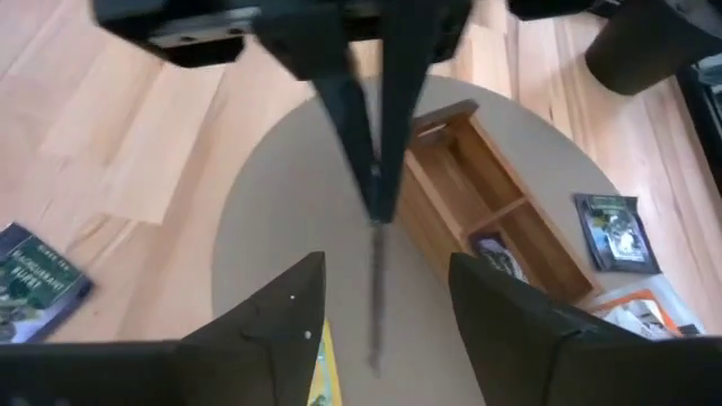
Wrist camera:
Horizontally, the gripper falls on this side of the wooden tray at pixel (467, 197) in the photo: left
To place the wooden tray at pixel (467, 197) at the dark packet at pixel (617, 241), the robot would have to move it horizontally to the right in the image.
